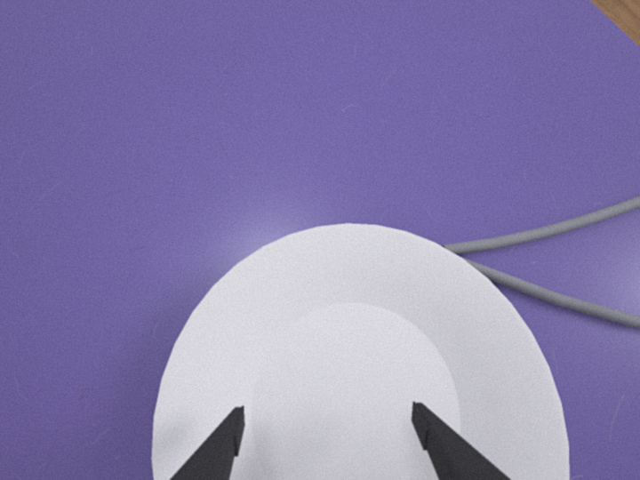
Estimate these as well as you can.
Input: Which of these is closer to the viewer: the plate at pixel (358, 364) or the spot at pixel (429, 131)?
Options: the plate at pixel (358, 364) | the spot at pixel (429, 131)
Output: the plate at pixel (358, 364)
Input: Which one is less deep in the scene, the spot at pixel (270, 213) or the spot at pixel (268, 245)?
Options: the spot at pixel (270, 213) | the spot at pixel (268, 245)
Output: the spot at pixel (268, 245)
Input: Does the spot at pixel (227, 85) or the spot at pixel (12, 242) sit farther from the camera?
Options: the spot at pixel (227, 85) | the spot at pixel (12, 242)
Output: the spot at pixel (227, 85)
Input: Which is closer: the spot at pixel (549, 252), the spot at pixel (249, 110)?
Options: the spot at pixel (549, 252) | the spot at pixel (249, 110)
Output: the spot at pixel (549, 252)
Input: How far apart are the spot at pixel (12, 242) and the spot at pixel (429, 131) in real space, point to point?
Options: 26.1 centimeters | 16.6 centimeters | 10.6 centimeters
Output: 26.1 centimeters
